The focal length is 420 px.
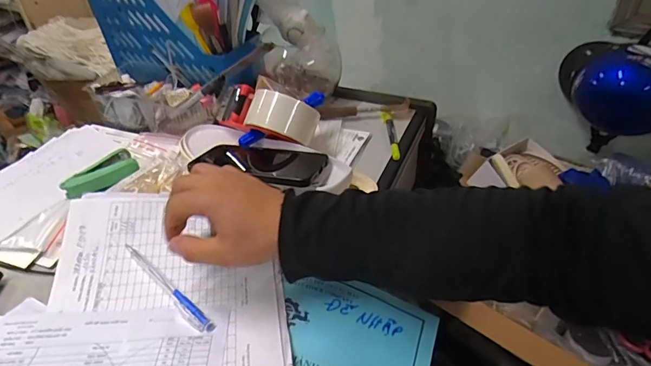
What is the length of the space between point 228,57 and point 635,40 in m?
0.984

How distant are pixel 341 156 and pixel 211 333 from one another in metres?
0.305

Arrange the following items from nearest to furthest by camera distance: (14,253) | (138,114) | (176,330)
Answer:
(176,330)
(14,253)
(138,114)

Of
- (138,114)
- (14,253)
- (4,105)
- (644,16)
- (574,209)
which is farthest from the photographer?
(4,105)

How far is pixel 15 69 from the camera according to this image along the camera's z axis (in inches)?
73.53

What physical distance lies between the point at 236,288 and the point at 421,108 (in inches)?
16.40

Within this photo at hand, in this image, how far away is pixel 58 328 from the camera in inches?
14.74

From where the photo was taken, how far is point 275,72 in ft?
2.216

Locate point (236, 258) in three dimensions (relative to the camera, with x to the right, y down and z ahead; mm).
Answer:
(-74, 63, 353)

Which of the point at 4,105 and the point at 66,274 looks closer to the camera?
the point at 66,274

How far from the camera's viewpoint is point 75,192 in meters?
0.527

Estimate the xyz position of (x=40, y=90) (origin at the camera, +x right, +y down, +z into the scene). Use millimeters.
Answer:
(-1195, -390, 1781)

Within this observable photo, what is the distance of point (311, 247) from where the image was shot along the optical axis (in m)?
0.351

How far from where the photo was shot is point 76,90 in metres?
1.505

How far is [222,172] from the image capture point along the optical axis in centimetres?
38.9

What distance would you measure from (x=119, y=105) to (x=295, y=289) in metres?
0.416

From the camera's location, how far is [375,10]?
125.9cm

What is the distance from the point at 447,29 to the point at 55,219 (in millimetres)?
1257

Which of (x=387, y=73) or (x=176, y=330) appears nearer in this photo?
(x=176, y=330)

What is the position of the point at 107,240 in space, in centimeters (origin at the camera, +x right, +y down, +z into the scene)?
(-22.6, 5.9, 43.9)

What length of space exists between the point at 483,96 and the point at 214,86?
100.2 cm

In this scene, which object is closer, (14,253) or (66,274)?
(66,274)

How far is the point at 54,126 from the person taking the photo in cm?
160.8
